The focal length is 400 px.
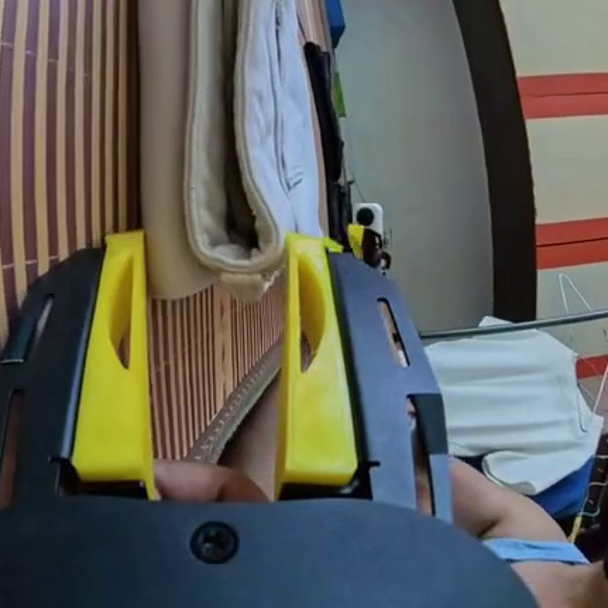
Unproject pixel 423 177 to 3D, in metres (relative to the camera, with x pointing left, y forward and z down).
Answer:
(-0.740, 2.291, -0.724)

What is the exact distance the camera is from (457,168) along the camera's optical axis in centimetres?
225.0

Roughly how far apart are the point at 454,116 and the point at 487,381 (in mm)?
1603

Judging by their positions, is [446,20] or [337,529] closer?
[337,529]

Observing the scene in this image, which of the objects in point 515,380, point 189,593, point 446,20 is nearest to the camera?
point 189,593

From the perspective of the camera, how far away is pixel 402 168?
2293mm

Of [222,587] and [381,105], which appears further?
[381,105]

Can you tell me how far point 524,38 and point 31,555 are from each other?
2040 mm

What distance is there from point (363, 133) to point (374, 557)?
2.45m

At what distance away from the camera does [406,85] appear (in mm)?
2140

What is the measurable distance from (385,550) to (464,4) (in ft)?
8.31

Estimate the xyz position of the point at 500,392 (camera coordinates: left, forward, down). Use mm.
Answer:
(-653, 1264, 302)

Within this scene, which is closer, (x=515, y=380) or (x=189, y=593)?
(x=189, y=593)

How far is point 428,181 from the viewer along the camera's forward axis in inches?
90.39

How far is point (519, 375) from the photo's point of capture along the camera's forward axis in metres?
1.29

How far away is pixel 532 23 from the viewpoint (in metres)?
1.35

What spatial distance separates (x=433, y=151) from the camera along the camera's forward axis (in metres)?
2.24

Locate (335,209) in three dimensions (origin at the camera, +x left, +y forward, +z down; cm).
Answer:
(-10.7, 129.2, -30.4)

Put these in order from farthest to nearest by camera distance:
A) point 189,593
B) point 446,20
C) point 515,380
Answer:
point 446,20
point 515,380
point 189,593

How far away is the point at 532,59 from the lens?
140.9 centimetres

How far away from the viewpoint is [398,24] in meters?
2.03

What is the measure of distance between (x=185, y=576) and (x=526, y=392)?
4.634ft

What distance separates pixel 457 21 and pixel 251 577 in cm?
274.1
